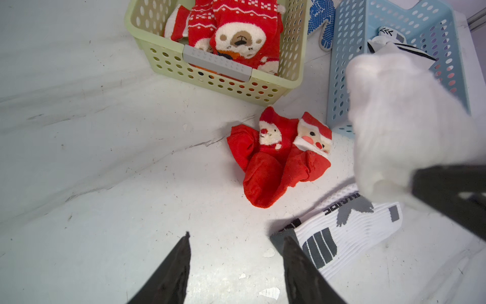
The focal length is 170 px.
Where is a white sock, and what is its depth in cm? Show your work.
Position in the image: (353, 223)
Endpoints: (324, 207), (358, 255)
Size in the image = sqrt((358 - 324)^2 + (255 - 207)^2) = 59 px
Physical size: about 8.6 cm
Depth = focal length * physical size / size in the image = 170 * 8.6 / 59 = 24.8 cm
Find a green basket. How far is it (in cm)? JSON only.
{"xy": [147, 14], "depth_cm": 21.1}
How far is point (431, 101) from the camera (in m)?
0.091
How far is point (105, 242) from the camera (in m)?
0.203
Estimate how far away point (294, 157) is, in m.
0.232
